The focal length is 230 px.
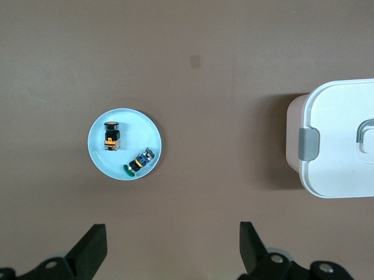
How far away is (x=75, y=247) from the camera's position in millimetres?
118

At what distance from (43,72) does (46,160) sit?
22.4 centimetres

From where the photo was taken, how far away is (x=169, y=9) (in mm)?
538

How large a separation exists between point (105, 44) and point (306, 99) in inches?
18.64

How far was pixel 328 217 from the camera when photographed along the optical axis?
2.072 feet

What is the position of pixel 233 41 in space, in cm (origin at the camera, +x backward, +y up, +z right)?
(-55.2, 24.9, 10.8)

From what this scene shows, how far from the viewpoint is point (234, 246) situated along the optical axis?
25.27 inches

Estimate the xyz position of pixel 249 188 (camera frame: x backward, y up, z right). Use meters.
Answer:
(-0.614, -0.124, 0.164)

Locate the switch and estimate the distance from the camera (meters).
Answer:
[111,137], 0.551 meters

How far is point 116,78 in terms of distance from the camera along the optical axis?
56.3cm

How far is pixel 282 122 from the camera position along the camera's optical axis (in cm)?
58.6

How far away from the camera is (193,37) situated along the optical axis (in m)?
0.549

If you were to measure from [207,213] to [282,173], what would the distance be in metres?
0.228

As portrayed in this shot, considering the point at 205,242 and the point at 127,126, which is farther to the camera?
the point at 205,242

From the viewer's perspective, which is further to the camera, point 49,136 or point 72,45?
point 49,136

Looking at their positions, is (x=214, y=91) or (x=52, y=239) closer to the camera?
(x=214, y=91)

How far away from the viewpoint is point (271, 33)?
1.806 ft

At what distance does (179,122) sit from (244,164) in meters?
0.205
